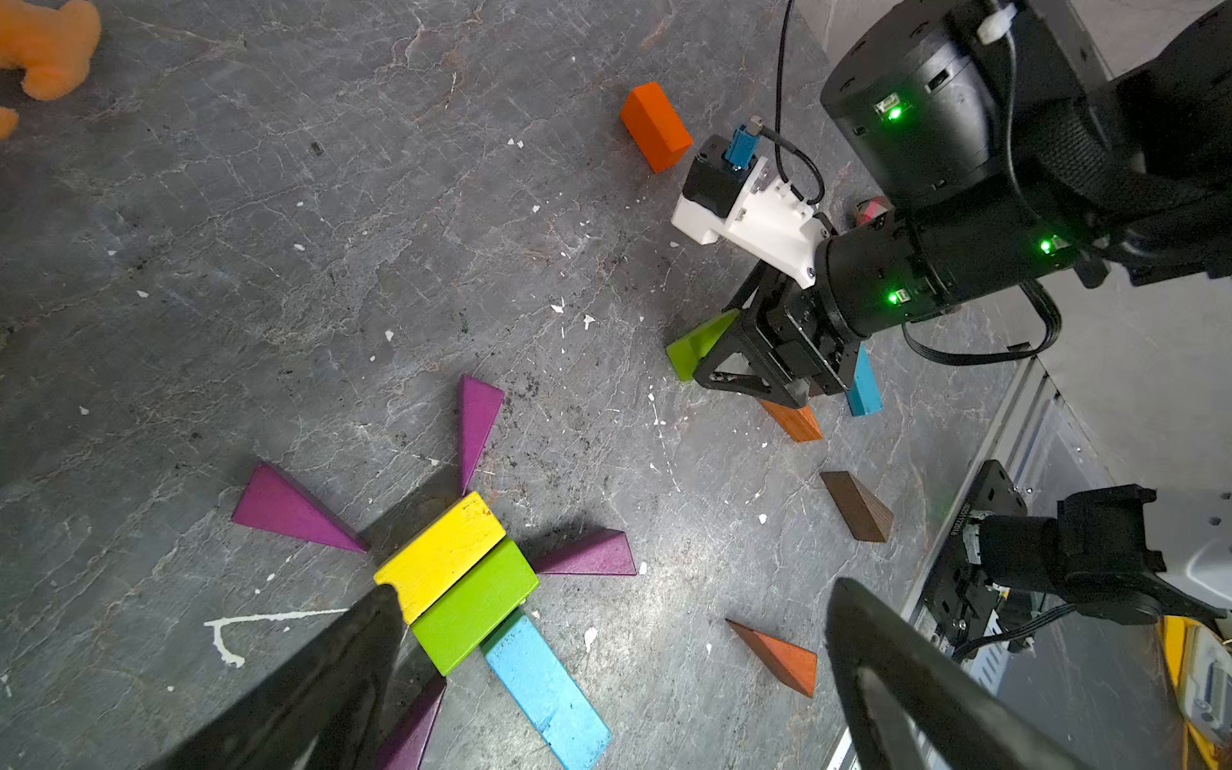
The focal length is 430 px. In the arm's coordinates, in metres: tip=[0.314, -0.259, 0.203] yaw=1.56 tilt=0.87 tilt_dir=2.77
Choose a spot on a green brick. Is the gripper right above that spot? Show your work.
Green brick: at (473, 603)
Spot straight below the gripper: (500, 561)
Gap right in the image: about -0.011 m
Gap up in the image: about -0.019 m
Image right, in the arm's axes = (cos(yaw), sin(yaw)) = (cos(1.56), sin(1.56)) = (0.011, 1.000)
Image up, in the arm's axes = (-sin(yaw), cos(yaw)) = (-1.000, 0.011)
Move = gap right * image right + gap up * image up = -0.011 * (0.011, 1.000) + (-0.019) * (-1.000, 0.011) = (0.019, -0.011) m
Goal = tip + move = (0.314, -0.259) + (0.019, -0.011) = (0.333, -0.270) m
Length of the move = sqrt(0.019^2 + (-0.011)^2) = 0.022 m
Lined up (within 0.02 m)? 0.022 >= 0.02, so no
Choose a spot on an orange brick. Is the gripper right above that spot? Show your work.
Orange brick: at (654, 126)
Spot straight below the gripper: (500, 561)
Gap right in the image: about 0.098 m
Gap up in the image: about 0.309 m
Image right, in the arm's axes = (cos(yaw), sin(yaw)) = (cos(1.56), sin(1.56)) = (0.011, 1.000)
Image up, in the arm's axes = (-sin(yaw), cos(yaw)) = (-1.000, 0.011)
Move = gap right * image right + gap up * image up = 0.098 * (0.011, 1.000) + 0.309 * (-1.000, 0.011) = (-0.308, 0.101) m
Goal = tip + move = (0.314, -0.259) + (-0.308, 0.101) = (0.006, -0.158) m
Length of the move = sqrt((-0.308)^2 + 0.101^2) = 0.324 m
Lined up (within 0.02 m)? 0.324 >= 0.02, so no
